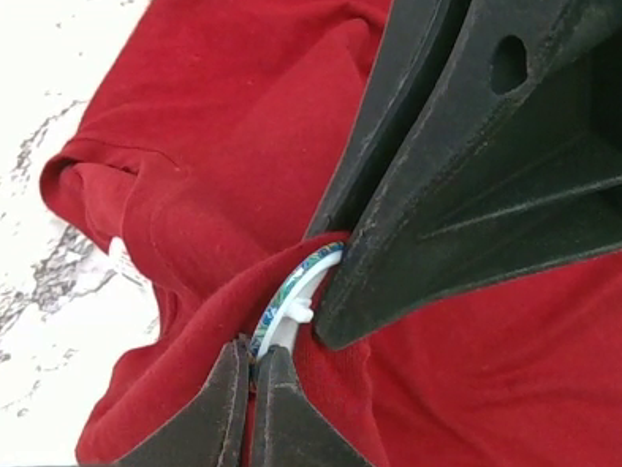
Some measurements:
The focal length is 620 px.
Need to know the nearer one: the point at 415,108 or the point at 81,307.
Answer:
point at 415,108
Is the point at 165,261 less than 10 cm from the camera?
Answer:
no
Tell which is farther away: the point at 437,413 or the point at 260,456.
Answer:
point at 437,413
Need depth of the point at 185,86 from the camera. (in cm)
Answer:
37.9
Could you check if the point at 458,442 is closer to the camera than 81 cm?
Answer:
yes
